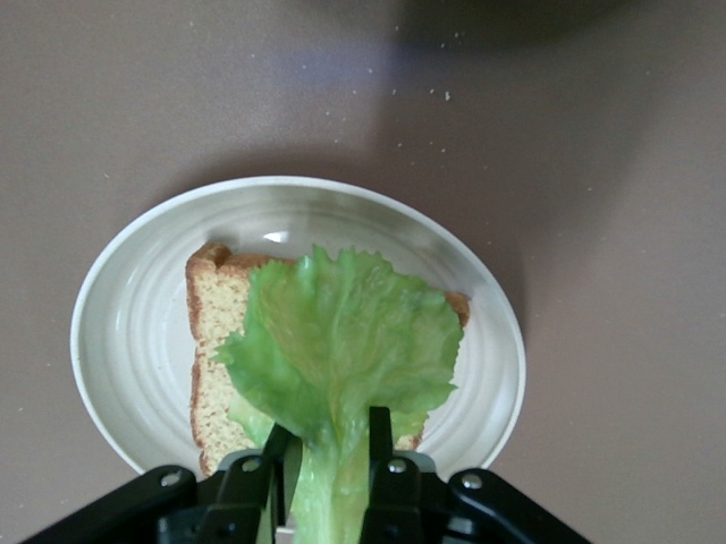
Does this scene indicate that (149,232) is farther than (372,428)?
Yes

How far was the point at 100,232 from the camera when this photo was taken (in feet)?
0.640

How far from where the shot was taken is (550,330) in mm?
213

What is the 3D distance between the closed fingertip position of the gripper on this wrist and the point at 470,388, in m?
0.073

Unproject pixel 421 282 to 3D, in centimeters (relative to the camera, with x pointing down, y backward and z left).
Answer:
(0.3, -15.8, -2.0)

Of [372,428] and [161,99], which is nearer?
[372,428]

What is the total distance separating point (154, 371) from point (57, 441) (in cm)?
10.6

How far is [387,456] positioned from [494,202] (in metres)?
0.112

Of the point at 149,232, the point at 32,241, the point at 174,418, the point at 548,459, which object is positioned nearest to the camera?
the point at 149,232

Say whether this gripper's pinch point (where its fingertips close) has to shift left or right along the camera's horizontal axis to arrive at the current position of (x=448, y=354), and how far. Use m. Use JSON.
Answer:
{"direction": "right", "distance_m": 0.040}

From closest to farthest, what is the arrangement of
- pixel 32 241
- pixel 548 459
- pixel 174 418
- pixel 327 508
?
pixel 327 508, pixel 32 241, pixel 174 418, pixel 548 459

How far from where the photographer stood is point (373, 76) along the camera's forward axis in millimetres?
161

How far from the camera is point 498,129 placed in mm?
169

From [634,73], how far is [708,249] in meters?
0.088

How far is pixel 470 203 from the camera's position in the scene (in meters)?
0.184

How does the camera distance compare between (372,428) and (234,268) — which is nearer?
(372,428)

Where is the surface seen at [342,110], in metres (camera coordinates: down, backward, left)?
(-0.062, -0.167, 0.009)

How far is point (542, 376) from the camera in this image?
22.6cm

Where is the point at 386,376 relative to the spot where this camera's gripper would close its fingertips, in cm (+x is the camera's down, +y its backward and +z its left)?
(-2.6, 2.0, -1.7)

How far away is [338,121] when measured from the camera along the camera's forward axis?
0.556 ft

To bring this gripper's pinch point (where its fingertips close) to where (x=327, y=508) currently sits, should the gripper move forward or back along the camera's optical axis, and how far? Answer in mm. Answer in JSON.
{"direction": "back", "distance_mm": 32}

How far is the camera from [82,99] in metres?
0.169

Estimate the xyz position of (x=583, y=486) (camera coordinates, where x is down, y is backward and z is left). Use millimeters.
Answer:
(129, -264, -132)

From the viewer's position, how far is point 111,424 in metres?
0.210

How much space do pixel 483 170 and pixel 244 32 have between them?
0.340 ft

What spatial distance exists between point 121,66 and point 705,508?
0.390 m

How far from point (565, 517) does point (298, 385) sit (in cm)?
23.9
